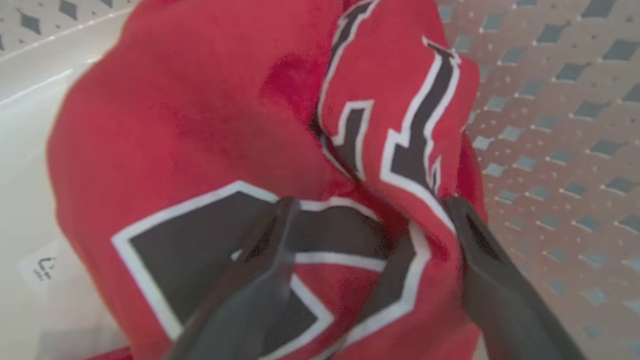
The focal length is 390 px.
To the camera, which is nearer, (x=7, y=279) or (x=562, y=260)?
(x=562, y=260)

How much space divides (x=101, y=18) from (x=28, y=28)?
0.074 feet

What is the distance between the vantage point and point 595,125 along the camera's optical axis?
89 mm

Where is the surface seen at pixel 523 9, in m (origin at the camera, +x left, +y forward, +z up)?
(-0.053, 0.093, 0.044)

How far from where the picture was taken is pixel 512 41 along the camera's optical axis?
10.0cm

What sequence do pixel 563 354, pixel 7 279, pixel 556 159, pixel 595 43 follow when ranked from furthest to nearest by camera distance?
pixel 7 279 > pixel 556 159 > pixel 595 43 > pixel 563 354

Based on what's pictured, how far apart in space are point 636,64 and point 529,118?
3.4 cm

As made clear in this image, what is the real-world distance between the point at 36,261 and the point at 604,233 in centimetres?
19.7

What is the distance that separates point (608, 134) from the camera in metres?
0.087

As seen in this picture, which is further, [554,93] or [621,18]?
[554,93]

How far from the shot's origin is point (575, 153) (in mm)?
98

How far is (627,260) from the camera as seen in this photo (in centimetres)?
9.4

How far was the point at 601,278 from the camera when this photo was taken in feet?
0.337

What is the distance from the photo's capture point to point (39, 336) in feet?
0.521

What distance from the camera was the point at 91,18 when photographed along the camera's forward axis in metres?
0.152

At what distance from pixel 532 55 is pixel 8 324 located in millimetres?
202

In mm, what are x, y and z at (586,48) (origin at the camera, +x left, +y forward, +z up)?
(-64, 83, 32)

